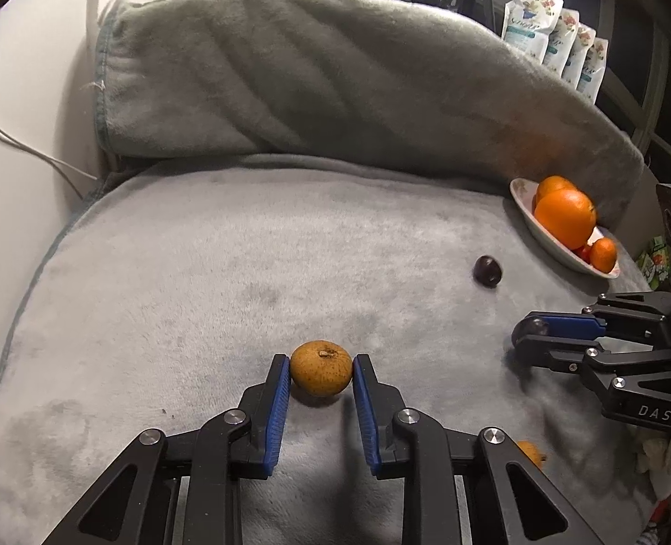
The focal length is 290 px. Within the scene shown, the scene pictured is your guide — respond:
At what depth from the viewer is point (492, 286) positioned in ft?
0.62

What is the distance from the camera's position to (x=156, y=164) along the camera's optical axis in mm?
230

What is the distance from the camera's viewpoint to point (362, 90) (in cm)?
21.9

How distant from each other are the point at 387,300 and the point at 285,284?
0.202 ft

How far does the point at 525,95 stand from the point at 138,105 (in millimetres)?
384

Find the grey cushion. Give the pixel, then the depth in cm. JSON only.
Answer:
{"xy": [189, 269], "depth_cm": 16.3}

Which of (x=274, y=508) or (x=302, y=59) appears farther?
(x=302, y=59)

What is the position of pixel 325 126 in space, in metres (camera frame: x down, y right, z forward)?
(-0.140, -0.009, 0.248)

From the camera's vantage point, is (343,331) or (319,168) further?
(319,168)

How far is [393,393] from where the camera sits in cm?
9.2

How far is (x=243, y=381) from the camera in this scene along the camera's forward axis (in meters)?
0.12

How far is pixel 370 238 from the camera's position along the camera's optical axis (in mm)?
207

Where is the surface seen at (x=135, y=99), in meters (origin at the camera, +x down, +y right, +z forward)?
(-0.160, -0.176, 0.173)

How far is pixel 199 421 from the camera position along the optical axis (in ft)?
0.33

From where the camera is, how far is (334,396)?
4.88 inches

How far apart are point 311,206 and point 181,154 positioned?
14.3 centimetres

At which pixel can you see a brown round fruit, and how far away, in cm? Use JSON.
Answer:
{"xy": [321, 368], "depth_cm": 10.6}

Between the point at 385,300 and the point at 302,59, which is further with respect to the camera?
the point at 302,59

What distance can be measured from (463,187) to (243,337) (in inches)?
11.60
